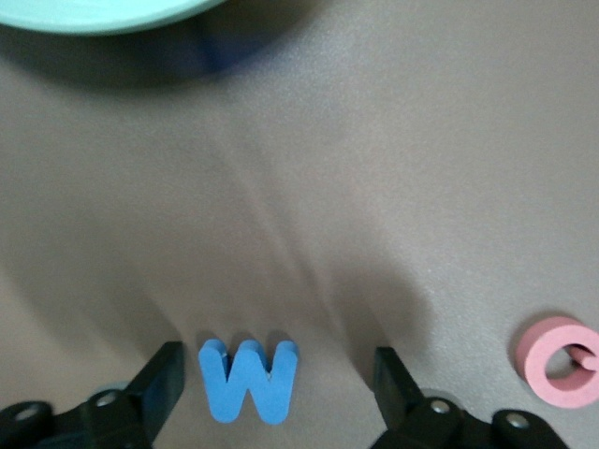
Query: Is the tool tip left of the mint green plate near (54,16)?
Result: no
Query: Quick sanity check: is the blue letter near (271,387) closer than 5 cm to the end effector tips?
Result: yes
